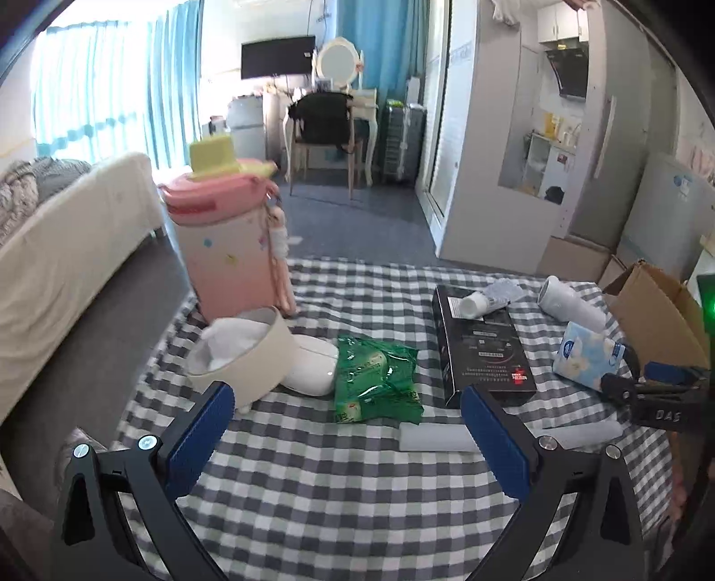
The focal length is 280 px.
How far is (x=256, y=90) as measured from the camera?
199.3cm

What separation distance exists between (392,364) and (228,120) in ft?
8.73

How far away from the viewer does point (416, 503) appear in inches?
5.47

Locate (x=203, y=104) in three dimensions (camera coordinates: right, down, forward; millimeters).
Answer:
(-1584, -2215, 2104)

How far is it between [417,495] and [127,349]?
1128 millimetres

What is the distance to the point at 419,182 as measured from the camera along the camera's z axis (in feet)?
6.67

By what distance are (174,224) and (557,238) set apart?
164.8 cm

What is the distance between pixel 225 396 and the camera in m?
0.10

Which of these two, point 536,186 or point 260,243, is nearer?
point 260,243

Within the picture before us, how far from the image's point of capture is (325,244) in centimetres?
138.4

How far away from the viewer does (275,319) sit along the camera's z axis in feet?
0.63

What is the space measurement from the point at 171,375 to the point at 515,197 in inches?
54.66

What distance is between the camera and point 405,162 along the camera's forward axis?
203.6 cm

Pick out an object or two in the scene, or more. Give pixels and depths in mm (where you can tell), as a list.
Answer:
- cream cup [246, 357]: 154 mm
- black box [483, 349]: 208 mm
- toothpaste tube [487, 301]: 223 mm
- white case [313, 367]: 201 mm
- sofa [54, 250]
- yellow cap [212, 156]: 157 mm

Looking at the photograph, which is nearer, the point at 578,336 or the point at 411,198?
the point at 578,336

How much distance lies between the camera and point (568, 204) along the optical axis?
40.33 inches

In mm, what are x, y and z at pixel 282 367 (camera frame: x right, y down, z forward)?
(-43, 40, 175)

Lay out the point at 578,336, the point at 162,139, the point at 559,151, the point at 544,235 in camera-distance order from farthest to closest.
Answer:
1. the point at 162,139
2. the point at 544,235
3. the point at 559,151
4. the point at 578,336
